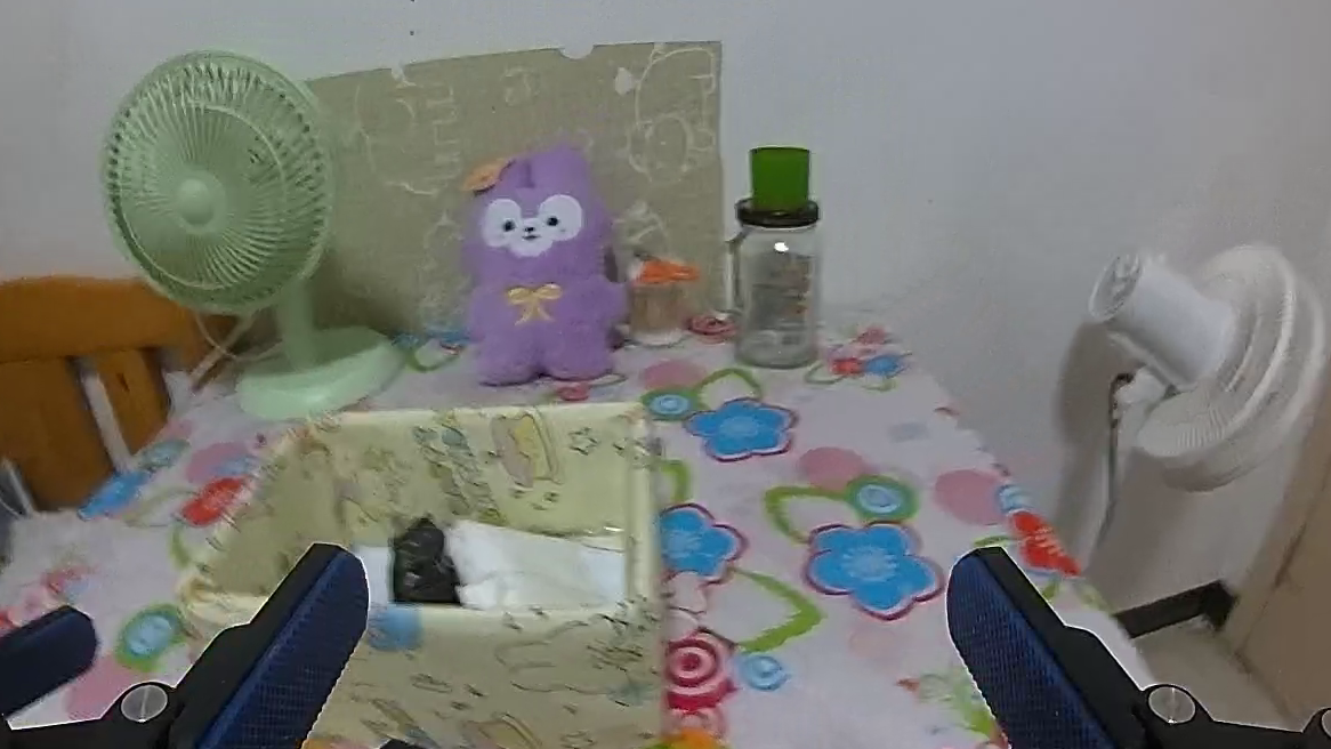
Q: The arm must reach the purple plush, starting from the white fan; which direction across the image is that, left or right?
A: left
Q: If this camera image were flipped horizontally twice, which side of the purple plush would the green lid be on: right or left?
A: right
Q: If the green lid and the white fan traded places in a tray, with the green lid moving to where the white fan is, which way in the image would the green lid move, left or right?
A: right
